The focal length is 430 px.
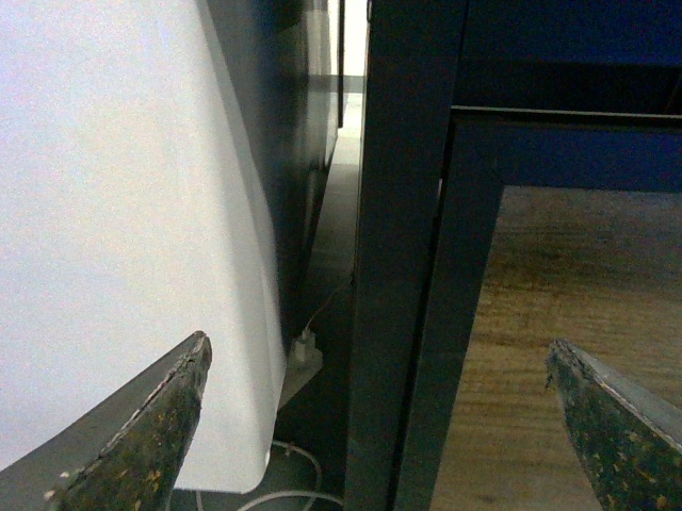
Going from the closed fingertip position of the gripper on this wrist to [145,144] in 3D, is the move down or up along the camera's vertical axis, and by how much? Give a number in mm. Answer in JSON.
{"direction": "up", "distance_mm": 76}

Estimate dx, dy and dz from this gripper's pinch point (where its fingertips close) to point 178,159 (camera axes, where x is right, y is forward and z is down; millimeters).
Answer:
(-87, 102, -70)

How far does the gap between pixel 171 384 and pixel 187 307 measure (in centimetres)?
18.1

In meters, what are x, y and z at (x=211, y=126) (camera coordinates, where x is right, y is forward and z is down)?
(-0.062, 0.204, -0.065)

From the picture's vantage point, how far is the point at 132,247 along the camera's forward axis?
0.23 metres

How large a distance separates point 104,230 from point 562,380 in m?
0.23

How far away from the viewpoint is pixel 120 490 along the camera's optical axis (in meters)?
0.07

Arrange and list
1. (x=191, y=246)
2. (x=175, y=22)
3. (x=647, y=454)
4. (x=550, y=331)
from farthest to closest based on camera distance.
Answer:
(x=550, y=331) > (x=191, y=246) > (x=175, y=22) > (x=647, y=454)

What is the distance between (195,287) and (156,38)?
12.8 centimetres

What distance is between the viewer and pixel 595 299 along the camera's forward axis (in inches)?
11.23

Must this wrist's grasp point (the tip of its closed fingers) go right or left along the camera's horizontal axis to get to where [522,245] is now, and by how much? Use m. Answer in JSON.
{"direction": "right", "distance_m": 0.106}

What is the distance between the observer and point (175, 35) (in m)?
0.18

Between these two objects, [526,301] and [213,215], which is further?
[526,301]

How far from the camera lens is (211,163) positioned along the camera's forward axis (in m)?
0.21

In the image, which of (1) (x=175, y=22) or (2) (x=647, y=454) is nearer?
(2) (x=647, y=454)

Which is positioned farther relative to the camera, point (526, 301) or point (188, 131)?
point (526, 301)

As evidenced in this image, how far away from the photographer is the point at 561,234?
0.855 feet

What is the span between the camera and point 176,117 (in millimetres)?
194

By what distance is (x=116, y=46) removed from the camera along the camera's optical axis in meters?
0.18

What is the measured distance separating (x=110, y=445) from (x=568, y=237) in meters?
0.27

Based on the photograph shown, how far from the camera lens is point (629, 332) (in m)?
0.30

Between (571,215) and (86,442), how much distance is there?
0.27 m

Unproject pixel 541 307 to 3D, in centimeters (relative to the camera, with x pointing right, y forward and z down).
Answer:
(13.9, 29.1, 3.2)

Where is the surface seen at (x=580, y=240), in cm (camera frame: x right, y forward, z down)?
(14.9, 26.2, -1.2)

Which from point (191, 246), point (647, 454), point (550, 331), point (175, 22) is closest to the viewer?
point (647, 454)

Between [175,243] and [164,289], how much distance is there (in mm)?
33

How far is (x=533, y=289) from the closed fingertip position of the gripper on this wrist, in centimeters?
21.8
